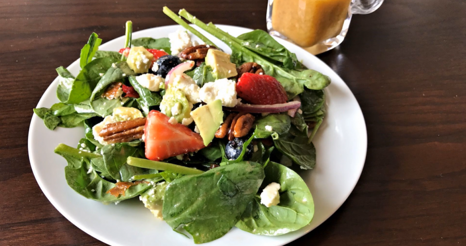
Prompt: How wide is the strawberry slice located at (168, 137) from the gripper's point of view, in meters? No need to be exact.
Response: Close to 0.03 m.

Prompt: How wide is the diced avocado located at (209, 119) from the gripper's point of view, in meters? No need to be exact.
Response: Close to 0.02 m.

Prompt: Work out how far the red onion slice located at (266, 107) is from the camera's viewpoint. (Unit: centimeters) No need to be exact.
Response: Around 27 cm.

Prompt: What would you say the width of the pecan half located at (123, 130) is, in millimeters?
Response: Looks like 13 mm.

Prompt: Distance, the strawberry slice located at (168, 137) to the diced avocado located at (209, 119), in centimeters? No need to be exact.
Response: I'd say 3 cm.

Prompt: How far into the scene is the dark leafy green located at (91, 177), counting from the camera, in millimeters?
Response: Its depth is about 256 mm.

